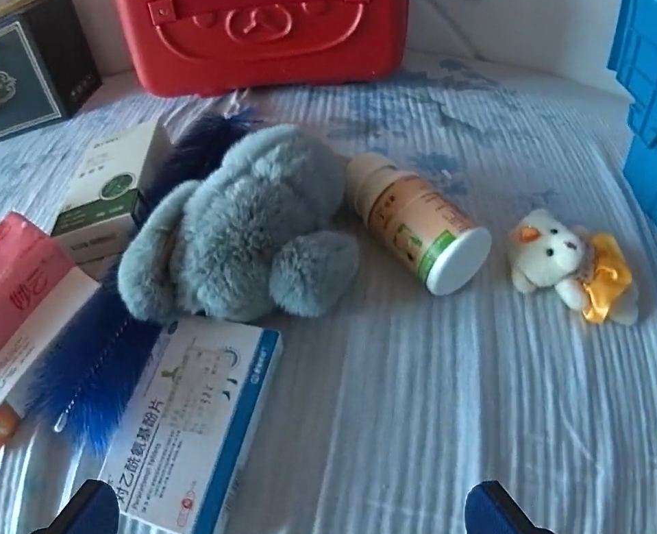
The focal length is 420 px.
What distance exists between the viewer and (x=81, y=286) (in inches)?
9.65

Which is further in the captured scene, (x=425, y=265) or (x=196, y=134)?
(x=196, y=134)

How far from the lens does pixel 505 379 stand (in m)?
0.224

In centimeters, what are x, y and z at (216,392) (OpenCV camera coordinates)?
(-5.8, 6.3, 20.4)

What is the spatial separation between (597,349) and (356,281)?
16.9 centimetres

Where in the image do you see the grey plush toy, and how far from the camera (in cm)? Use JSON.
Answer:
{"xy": [233, 236], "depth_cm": 20.5}

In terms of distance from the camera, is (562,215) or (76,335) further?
(562,215)

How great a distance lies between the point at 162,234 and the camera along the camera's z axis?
0.702 feet

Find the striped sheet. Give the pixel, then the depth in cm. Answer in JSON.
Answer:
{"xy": [370, 441], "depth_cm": 20.3}

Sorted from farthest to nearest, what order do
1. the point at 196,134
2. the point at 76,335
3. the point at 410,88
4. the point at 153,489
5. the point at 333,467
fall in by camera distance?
the point at 410,88
the point at 196,134
the point at 76,335
the point at 333,467
the point at 153,489

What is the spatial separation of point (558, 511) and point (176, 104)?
1.702 ft

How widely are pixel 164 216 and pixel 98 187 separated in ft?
0.407

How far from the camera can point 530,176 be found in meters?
0.351

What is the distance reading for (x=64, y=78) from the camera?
1.463ft

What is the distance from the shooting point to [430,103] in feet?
1.408

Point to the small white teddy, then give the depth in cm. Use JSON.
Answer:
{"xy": [564, 263], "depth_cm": 23.9}

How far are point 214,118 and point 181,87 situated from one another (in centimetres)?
9.0

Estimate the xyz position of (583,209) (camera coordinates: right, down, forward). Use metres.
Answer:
(0.225, -0.063, 0.326)

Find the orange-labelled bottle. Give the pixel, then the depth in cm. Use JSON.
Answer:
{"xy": [421, 222], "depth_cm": 24.0}

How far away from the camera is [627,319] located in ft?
0.798

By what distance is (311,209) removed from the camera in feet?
0.756
